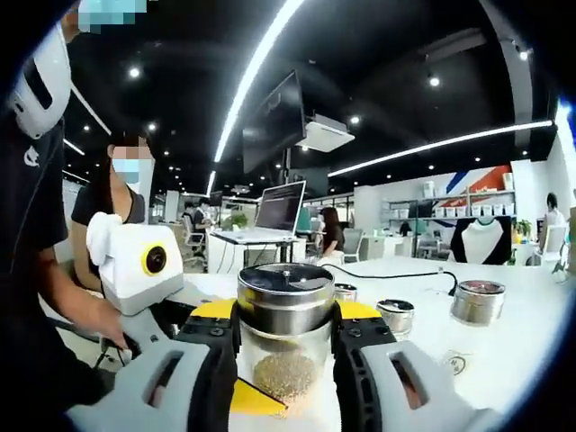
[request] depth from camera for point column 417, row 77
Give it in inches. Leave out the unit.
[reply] 64.1
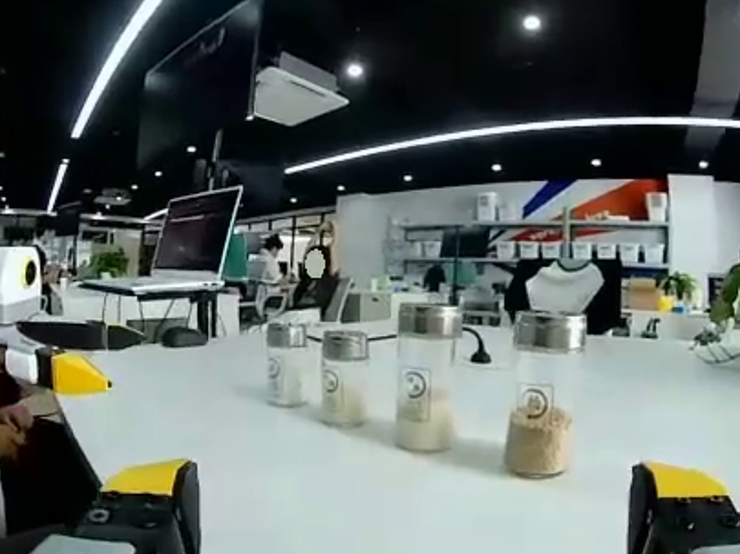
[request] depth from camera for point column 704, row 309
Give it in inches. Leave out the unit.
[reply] 81.2
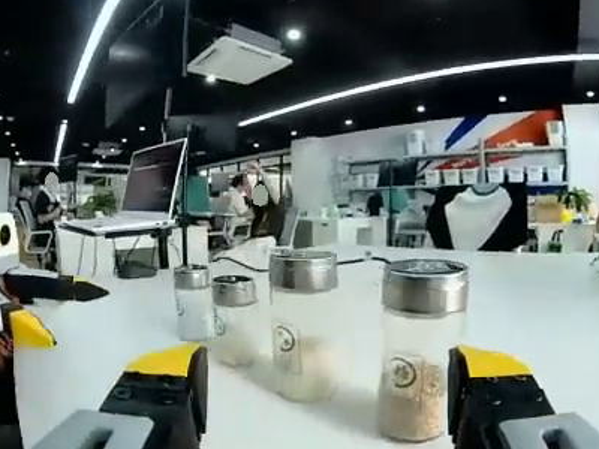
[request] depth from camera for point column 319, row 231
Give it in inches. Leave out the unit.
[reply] 146.8
